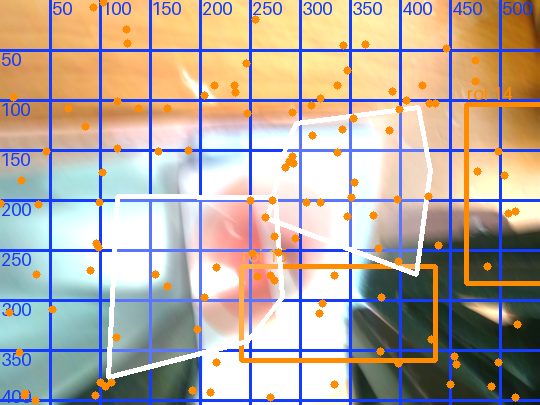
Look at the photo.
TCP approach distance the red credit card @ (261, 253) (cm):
1.1
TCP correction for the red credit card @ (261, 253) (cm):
left 0.3, up 1.7
